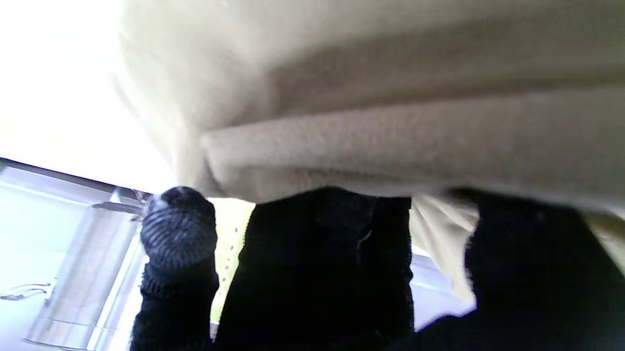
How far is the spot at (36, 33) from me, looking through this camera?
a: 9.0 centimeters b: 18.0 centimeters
b

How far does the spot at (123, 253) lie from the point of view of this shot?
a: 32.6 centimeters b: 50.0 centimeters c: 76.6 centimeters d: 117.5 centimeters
b

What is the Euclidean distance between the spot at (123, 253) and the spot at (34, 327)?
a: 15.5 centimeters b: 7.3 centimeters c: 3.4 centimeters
a

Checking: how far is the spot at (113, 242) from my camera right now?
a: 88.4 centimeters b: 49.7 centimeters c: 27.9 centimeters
b

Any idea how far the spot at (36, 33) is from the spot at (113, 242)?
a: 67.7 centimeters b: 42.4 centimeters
b

